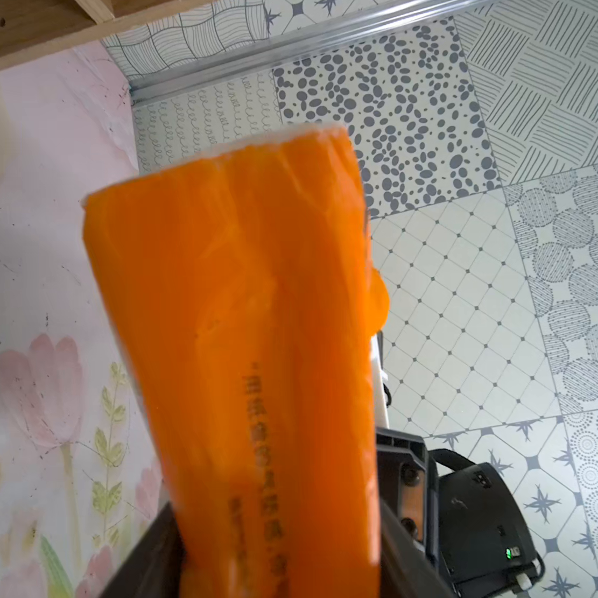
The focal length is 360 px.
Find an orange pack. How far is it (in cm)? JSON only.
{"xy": [228, 245], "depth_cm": 6.5}
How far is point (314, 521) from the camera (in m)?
0.071
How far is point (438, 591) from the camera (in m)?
0.064
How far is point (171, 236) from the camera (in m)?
0.063
